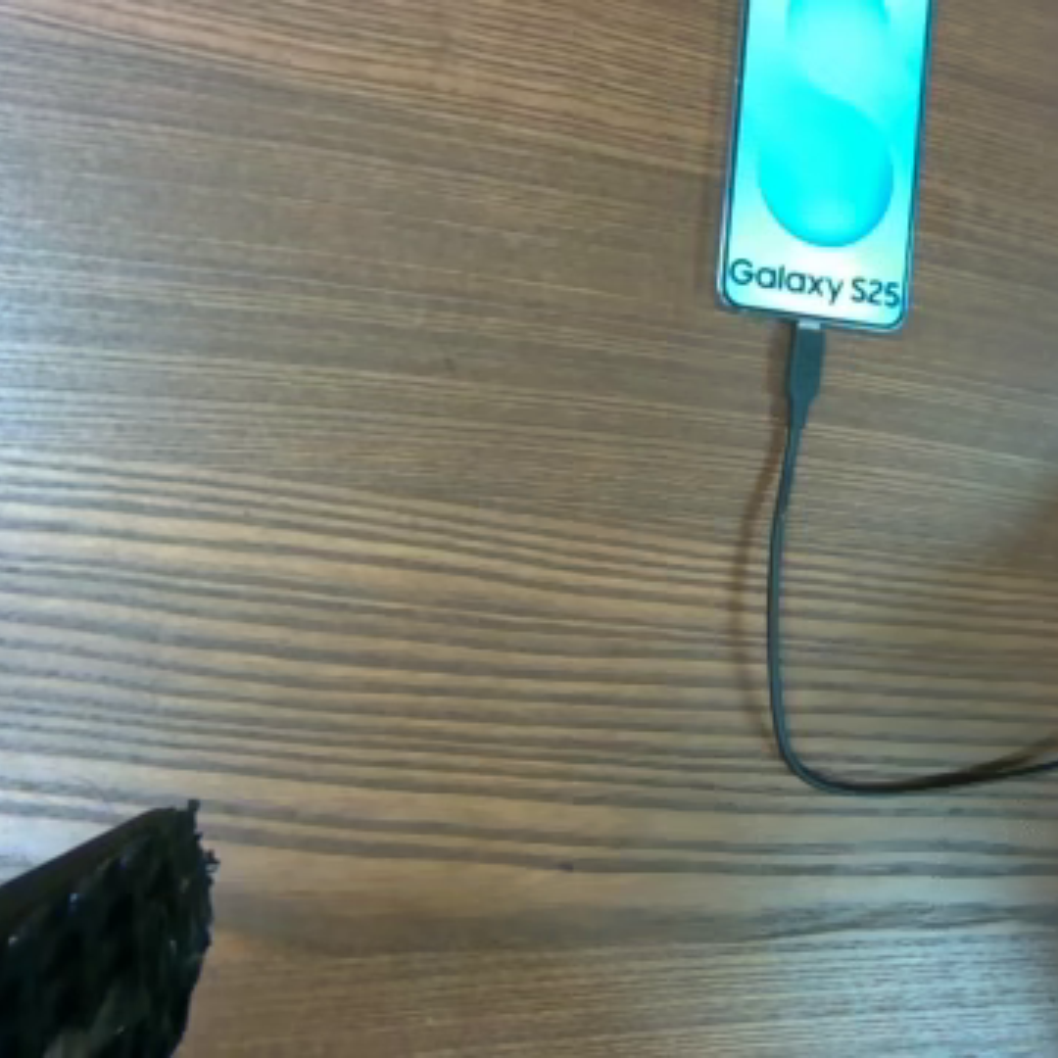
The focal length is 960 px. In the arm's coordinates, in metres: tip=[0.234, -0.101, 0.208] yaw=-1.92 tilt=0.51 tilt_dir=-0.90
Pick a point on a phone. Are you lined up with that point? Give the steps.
Phone: at (833, 54)
Where the gripper would land: (472, 614)
Offset right in the picture ≈ 0.119 m
Offset up in the picture ≈ 0.192 m
Picture right, in the arm's axes = (cos(yaw), sin(yaw)) = (cos(-1.92), sin(-1.92)) = (-0.342, -0.940)
Picture up, in the arm's axes = (-sin(yaw), cos(yaw)) = (0.940, -0.342)
Move = offset right × picture right + offset up × picture up = 0.119 × (-0.342, -0.940) + 0.192 × (0.940, -0.342) = (0.140, -0.178) m
Target = tip + move = (0.234, -0.101) + (0.140, -0.178) = (0.374, -0.279) m
Distance to move = √(0.140² + (-0.178)²) = 0.226 m
Lined up (within 0.02 m)? 0.226 ≥ 0.02, so no
